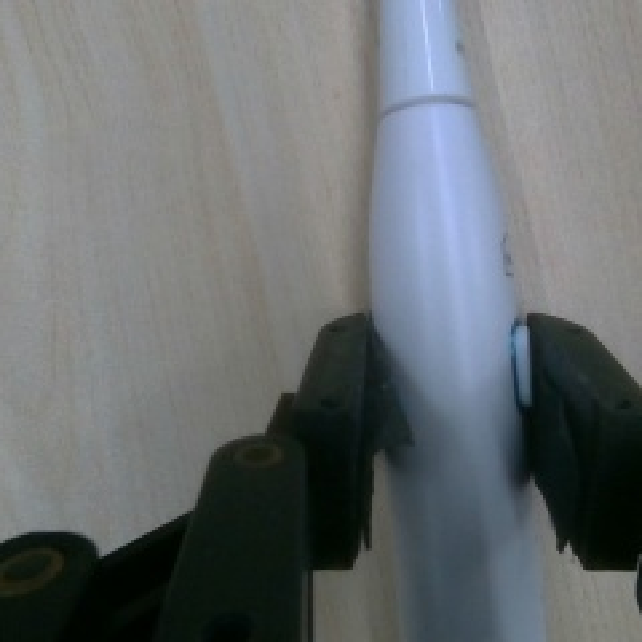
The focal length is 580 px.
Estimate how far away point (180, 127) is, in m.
0.107
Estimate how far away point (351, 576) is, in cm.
10.2
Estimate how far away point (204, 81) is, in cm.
10.6
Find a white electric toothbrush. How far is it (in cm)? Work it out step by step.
Pixel: (445, 308)
Opposite edges: (379, 327), (515, 316)
Size in pixels = sqrt((515 - 379)**2 + (327 - 316)**2) = 136 px
Physical size ~ 2.1 cm
Distance = focal length * physical size / size in pixels = 580 * 2.1 / 136 = 9.0 cm
